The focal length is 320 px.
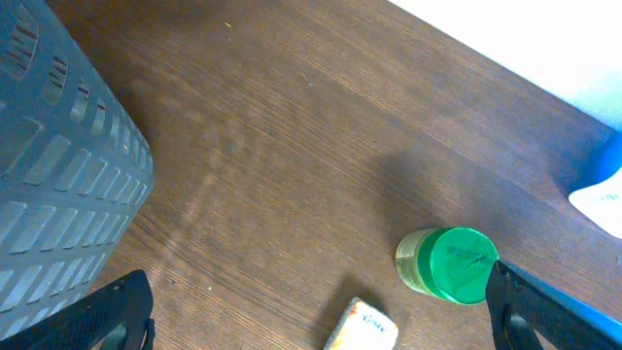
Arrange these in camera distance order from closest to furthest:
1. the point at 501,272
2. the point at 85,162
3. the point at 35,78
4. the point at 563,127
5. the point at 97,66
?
the point at 501,272, the point at 35,78, the point at 85,162, the point at 97,66, the point at 563,127

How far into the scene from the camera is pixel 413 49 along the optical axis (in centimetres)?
41.6

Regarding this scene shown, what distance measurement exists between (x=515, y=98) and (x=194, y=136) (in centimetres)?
41.3

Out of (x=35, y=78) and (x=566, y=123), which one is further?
(x=566, y=123)

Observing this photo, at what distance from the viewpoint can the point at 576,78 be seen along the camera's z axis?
388 millimetres

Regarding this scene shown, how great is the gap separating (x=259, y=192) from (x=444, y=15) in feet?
1.086

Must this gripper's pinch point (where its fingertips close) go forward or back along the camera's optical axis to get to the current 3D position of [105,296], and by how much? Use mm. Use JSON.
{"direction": "back", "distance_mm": 19}

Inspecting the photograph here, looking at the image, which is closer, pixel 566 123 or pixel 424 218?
pixel 424 218

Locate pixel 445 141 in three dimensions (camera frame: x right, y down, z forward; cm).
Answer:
(16.7, -4.2, 39.2)

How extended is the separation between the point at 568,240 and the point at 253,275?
37.9 cm

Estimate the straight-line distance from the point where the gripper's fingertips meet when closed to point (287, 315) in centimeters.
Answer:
25.8

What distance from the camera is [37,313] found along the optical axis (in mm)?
217

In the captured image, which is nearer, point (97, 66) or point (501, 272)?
point (501, 272)

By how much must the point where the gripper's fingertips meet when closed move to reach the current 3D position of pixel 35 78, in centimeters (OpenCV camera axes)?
(-11.6, -7.5, 3.7)

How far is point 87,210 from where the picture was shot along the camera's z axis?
0.219 metres

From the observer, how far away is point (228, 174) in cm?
35.2

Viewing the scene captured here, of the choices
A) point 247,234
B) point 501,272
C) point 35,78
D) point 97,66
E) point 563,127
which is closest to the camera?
point 501,272

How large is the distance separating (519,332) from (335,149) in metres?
0.305

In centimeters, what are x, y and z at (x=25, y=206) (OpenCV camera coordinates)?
(-14.1, 1.5, 15.4)

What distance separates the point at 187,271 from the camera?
32.4 cm

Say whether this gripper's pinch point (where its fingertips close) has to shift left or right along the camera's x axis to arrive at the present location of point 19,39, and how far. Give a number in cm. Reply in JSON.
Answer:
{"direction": "left", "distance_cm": 11.3}

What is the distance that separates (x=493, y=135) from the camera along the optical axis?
0.401 metres

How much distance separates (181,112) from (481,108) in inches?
14.73

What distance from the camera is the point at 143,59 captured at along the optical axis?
1.215ft

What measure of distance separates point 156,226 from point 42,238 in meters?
0.151

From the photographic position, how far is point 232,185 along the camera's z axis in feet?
1.147

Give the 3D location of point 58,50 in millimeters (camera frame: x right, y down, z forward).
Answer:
(-118, -59, 146)
